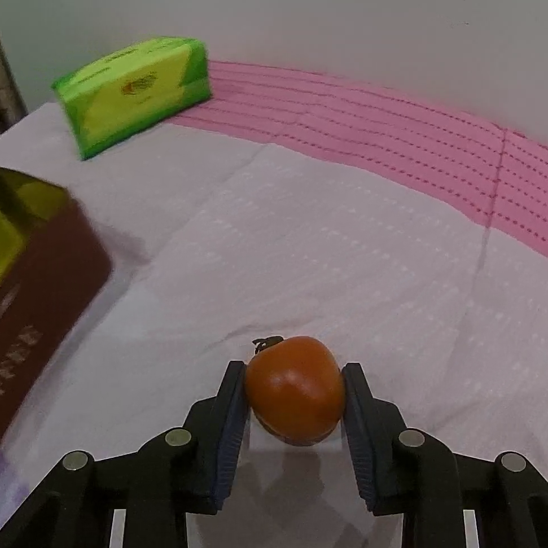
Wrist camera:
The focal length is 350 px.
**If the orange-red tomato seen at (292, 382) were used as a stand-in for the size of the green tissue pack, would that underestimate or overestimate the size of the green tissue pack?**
underestimate

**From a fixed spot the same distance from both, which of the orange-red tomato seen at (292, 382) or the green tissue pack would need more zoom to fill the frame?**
the orange-red tomato

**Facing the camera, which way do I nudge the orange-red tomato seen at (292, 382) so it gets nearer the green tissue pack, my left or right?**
right

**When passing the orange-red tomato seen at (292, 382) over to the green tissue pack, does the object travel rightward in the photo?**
no

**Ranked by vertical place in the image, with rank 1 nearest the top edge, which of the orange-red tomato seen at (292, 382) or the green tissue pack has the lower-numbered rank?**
the green tissue pack

